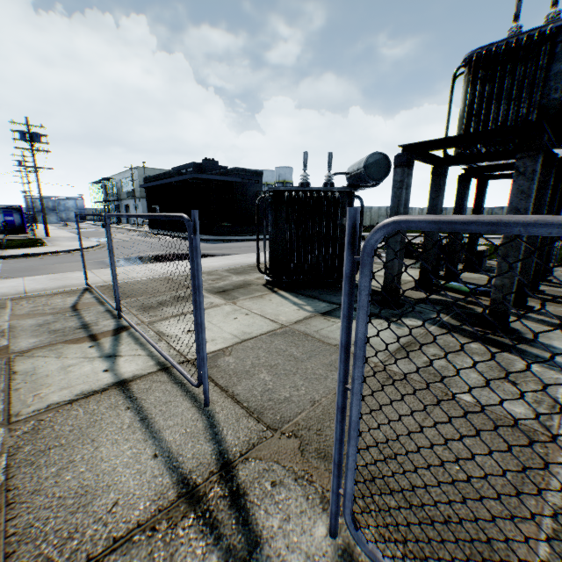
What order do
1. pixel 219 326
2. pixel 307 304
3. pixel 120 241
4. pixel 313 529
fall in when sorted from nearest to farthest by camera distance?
pixel 313 529 → pixel 219 326 → pixel 307 304 → pixel 120 241

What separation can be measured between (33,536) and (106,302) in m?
5.90

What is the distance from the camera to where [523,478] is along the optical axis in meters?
2.41

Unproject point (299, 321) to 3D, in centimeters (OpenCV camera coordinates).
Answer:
(39, 85, 588)

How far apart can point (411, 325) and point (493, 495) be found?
370 centimetres

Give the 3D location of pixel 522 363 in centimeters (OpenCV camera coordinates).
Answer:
(369, 125, 429)

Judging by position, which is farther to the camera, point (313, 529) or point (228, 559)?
point (313, 529)

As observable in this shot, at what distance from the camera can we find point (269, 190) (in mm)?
8312

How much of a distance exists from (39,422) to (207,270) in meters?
8.46

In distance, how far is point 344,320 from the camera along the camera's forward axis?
1.59 meters

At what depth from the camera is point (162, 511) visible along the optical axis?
83.4 inches

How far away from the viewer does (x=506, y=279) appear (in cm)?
510

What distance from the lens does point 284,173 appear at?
6244 cm

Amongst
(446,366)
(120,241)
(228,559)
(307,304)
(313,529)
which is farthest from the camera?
(120,241)

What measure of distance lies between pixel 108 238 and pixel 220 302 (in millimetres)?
2822

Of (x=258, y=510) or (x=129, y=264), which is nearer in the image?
(x=258, y=510)

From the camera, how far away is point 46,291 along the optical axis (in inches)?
313

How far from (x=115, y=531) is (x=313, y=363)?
286cm

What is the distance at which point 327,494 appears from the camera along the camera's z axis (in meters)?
2.25

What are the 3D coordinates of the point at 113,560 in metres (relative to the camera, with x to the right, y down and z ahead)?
(-1.08, 1.81, 1.82)

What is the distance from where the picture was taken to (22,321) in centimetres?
578

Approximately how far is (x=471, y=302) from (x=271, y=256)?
5.61m

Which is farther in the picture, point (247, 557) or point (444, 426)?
point (444, 426)
